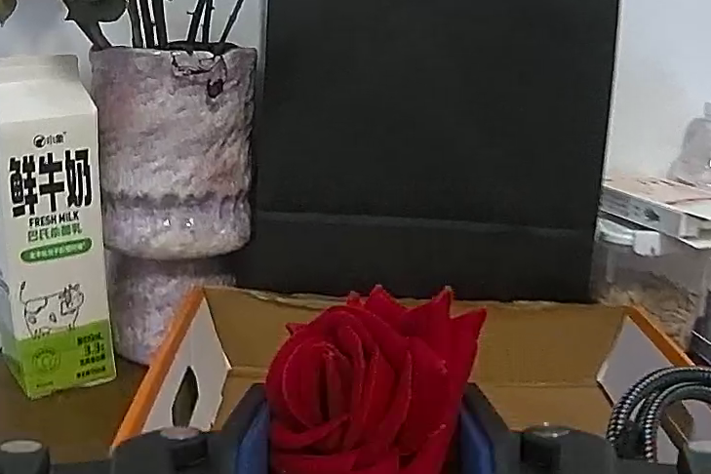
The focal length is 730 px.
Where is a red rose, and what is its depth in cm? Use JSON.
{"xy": [367, 383], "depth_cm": 13.2}
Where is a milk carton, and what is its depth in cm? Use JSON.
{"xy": [36, 119], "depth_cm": 43.1}
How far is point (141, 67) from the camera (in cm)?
46.1
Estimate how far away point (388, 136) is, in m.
0.51
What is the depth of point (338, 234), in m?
0.52
